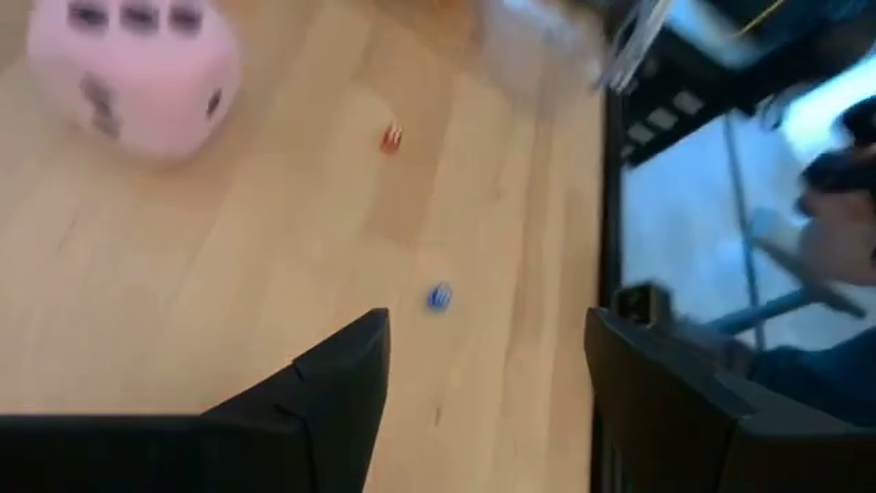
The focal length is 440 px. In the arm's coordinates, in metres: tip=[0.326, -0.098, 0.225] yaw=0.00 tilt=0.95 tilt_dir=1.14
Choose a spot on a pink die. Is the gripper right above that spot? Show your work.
Pink die: at (134, 59)
Where the gripper would land: (286, 421)
Error right in the image ≈ -0.120 m
Error up in the image ≈ 0.153 m
Image right, in the arm's axes = (cos(yaw), sin(yaw)) = (cos(0.00), sin(0.00)) = (1.000, 0.000)
Image up, in the arm's axes = (-sin(yaw), cos(yaw)) = (0.000, 1.000)
Move = error right · image right + error up · image up = -0.120 · (1.000, 0.000) + 0.153 · (0.000, 1.000) = (-0.120, 0.153) m
Goal = tip + move = (0.326, -0.098) + (-0.120, 0.153) = (0.206, 0.055) m
Distance to move = √((-0.120)² + 0.153²) = 0.194 m
Lined up (within 0.02 m)? 0.194 ≥ 0.02, so no
